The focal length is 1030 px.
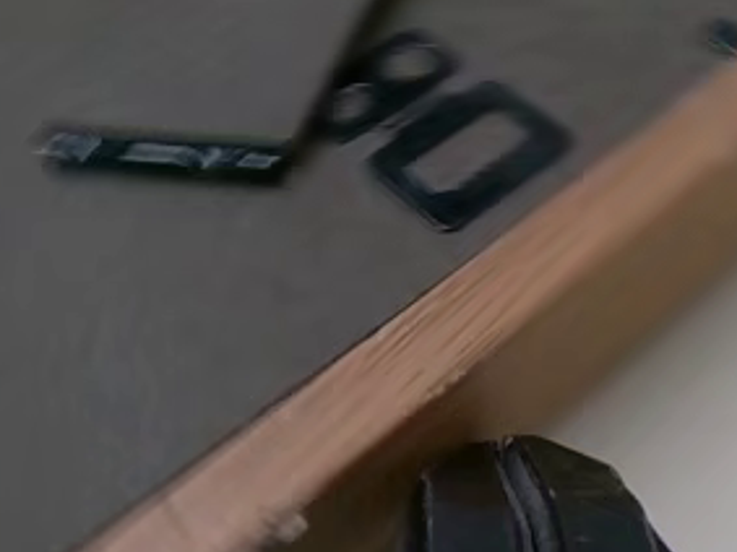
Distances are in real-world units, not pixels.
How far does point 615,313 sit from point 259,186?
0.130 ft

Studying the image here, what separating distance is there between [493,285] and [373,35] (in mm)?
41

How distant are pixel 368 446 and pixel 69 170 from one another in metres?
0.05

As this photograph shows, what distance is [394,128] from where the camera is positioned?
0.11m

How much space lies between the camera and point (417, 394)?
0.09 metres

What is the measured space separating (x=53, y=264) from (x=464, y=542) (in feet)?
0.19

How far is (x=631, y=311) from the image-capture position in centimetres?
10.7

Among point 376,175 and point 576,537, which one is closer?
point 576,537

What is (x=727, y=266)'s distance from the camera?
12.9 cm

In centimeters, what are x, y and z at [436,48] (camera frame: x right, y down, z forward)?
(0.8, -2.6, 12.0)

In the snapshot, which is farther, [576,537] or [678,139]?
[678,139]

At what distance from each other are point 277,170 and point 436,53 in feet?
0.08

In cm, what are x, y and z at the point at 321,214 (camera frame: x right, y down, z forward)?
(-0.5, -0.6, 10.7)

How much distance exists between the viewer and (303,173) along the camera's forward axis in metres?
0.11

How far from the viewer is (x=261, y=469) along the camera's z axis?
0.09 m

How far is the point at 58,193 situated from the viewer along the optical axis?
115 mm

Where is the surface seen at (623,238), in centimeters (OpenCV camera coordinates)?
(2.5, -0.4, 9.9)

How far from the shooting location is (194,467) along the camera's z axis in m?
0.09

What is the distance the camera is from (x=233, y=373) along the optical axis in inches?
3.72

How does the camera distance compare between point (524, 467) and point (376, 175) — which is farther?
point (376, 175)
